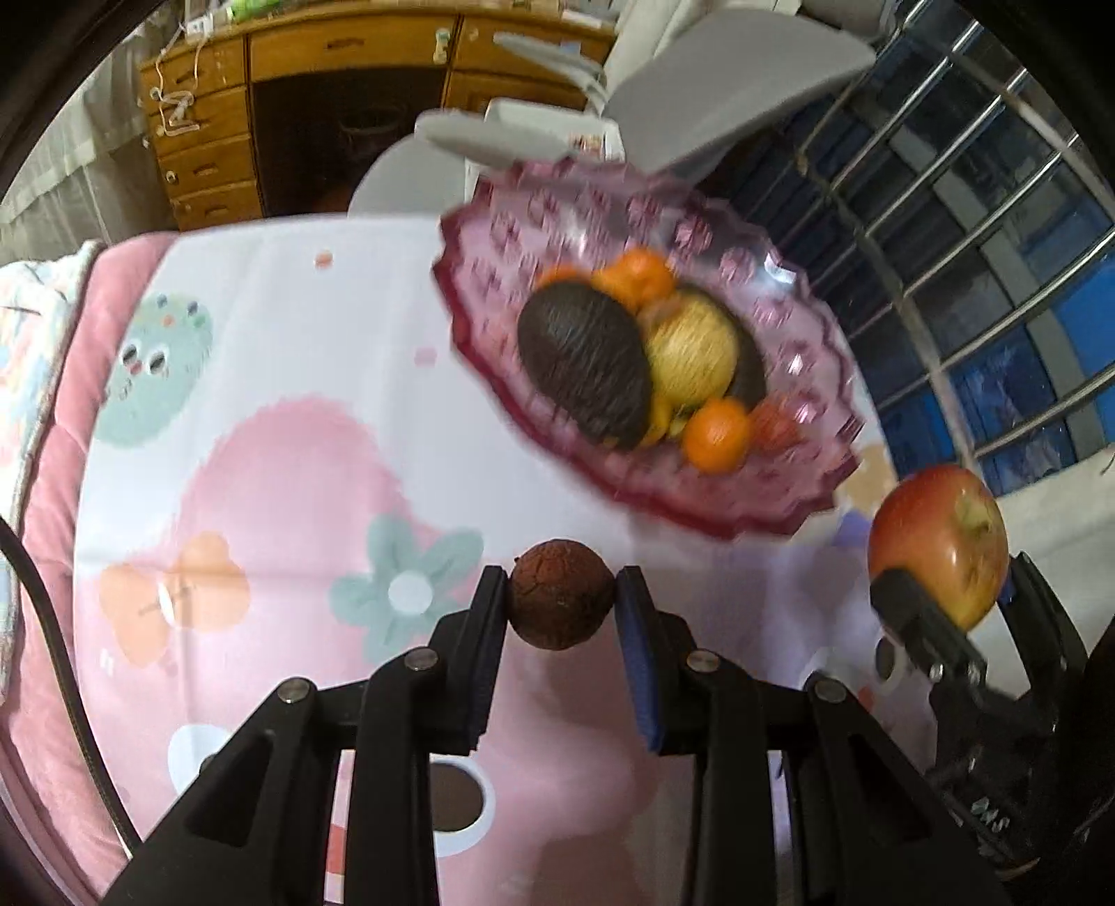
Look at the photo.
What is the depth of the dark avocado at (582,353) relative to the apple, as seen from the camera: farther or closer?
(A) farther
(B) closer
A
Which horizontal direction does the apple take toward the dark avocado in this image, right or left?
(A) left
(B) right
A
Which way in the image, up or down, should the robot move the dark avocado to put it at the apple?
(A) up
(B) down
B
